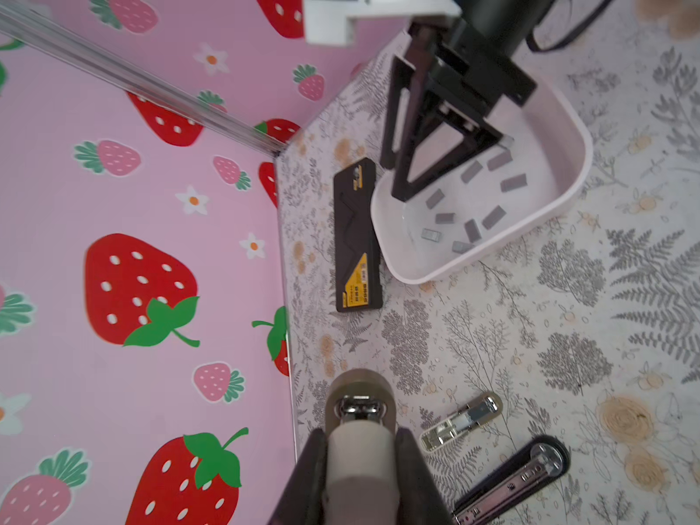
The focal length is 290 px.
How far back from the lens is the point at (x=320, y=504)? 7.0 cm
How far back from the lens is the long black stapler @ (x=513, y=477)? 29.1 cm
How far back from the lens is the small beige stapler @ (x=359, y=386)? 10.4 cm
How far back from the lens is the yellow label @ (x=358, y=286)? 48.8 cm
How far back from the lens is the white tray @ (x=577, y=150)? 28.2 cm
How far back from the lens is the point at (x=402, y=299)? 45.5 cm
